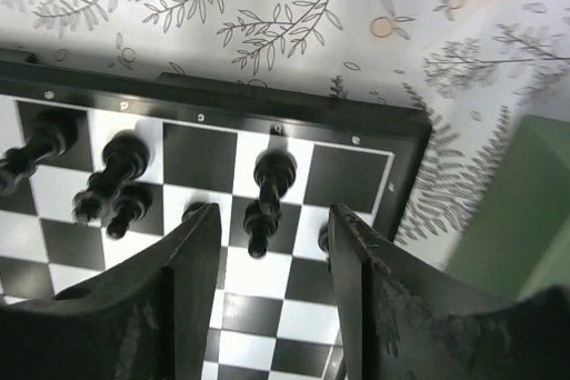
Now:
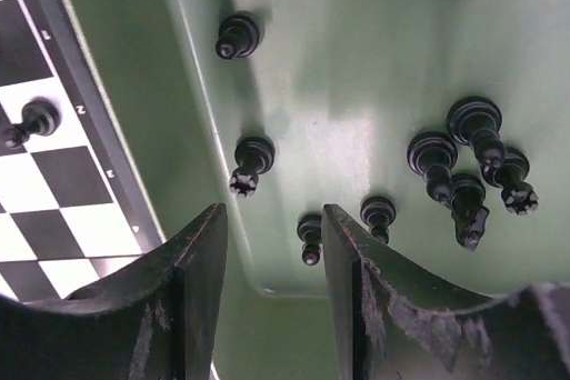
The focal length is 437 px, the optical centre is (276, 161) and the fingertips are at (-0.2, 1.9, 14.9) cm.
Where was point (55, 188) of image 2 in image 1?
[291, 286]
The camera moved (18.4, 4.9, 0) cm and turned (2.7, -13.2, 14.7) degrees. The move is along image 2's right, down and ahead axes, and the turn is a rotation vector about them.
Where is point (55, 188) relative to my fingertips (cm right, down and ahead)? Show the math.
Same point in image 1: (291, 286)
Lens distortion: small
With the camera's turn undone = (291, 286) rotated by (-2.7, 13.2, -14.7) degrees = (431, 293)
Disparity in x = 431 - 55 = 376 px
Pixels from centre = 431 - 276 = 155 px
Depth = (focal length * move right - pixels from centre * move ahead) / disparity = (437 * 18.4 - 155 * 0) / 376 = (8040.8 - 0) / 376 = 8040.8 / 376 = 21.4 cm
Right of the camera ~ -11.0 cm
Down from the camera ~ 1.3 cm
Offset = (right, down, depth) - fingertips = (-11.0, 1.3, 21.4) - (-0.2, 1.9, 14.9) = (-10.8, -0.6, 6.5) cm
Between the fingers? no
